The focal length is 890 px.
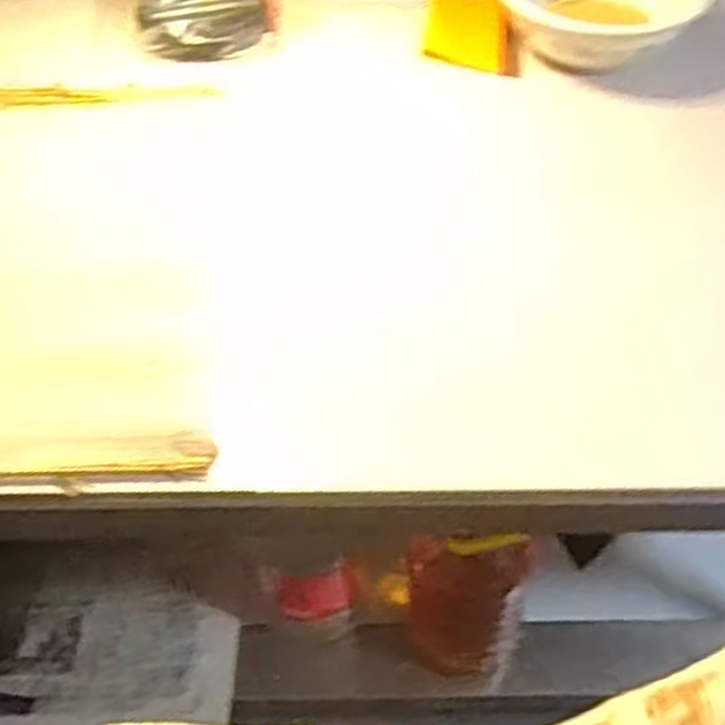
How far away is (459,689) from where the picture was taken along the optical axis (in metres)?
1.222

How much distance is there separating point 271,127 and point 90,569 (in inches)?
26.78

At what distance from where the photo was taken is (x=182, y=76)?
1071 millimetres

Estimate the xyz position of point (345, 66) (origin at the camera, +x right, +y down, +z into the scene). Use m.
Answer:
(-0.020, -0.365, 1.084)

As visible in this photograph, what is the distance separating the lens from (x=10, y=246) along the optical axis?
0.929 meters

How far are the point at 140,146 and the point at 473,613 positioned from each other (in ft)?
2.292

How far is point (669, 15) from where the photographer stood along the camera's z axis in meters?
1.100

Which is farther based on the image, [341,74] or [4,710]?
[4,710]

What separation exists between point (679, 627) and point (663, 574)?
0.258ft

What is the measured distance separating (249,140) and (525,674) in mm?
841

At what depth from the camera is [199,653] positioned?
1246 millimetres

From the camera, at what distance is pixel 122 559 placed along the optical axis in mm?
1284

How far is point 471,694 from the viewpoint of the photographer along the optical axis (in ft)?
4.110

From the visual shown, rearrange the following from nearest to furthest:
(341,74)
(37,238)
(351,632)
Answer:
(37,238) → (341,74) → (351,632)

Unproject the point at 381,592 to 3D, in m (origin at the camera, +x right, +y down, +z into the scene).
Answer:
(0.028, 0.326, 1.270)

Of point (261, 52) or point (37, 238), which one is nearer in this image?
point (37, 238)

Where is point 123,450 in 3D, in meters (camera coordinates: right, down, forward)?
(-0.195, 0.072, 0.740)

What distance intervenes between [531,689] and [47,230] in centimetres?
90.6

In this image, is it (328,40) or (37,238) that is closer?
(37,238)

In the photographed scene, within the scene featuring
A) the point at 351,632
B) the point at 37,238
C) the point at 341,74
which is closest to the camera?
the point at 37,238

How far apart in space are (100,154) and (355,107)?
29.8cm

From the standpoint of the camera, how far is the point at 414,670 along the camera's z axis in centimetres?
123.3

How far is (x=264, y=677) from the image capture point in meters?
1.234
